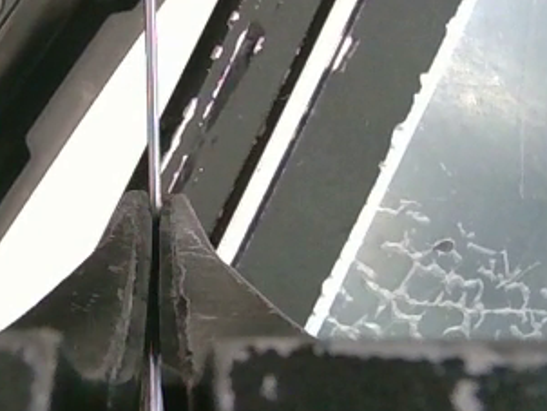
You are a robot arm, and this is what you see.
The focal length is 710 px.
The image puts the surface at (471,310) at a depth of 18.0 in.
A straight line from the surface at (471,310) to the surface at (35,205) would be 11.0 in long.
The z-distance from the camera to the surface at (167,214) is 5.0 in.
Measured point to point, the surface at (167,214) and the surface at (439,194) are 12.4 in apart.
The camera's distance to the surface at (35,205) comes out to 11.8 in.
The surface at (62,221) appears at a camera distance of 12.2 in.
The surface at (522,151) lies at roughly 17.6 in from the camera.
